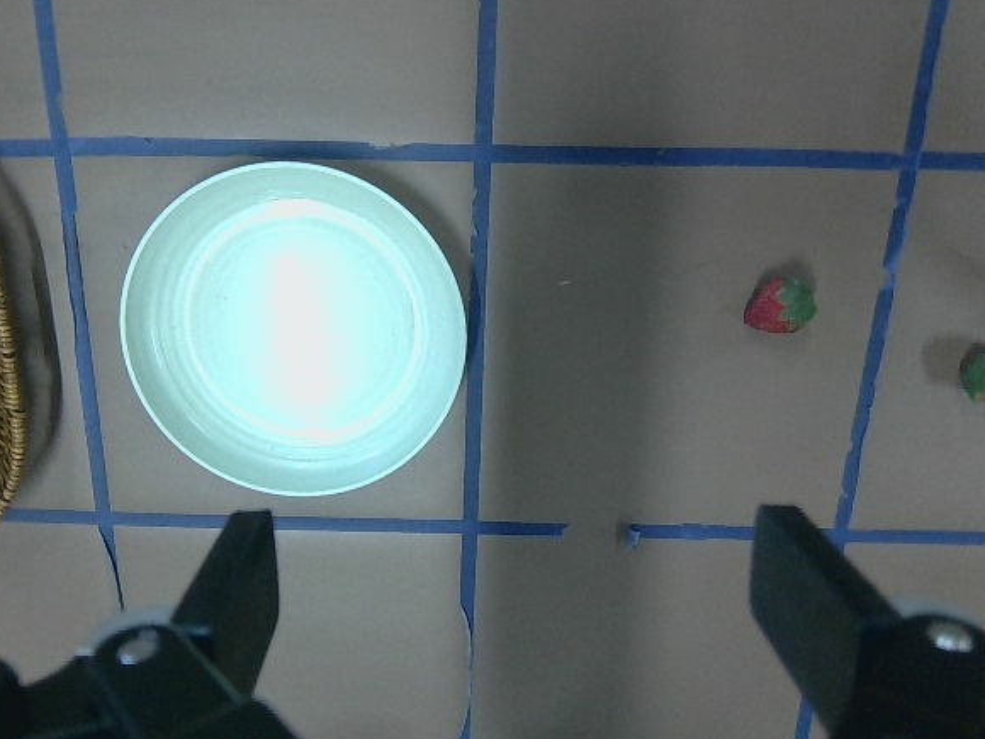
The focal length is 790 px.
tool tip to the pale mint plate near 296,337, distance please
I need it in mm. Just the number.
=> 331
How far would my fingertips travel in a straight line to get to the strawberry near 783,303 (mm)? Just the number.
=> 331
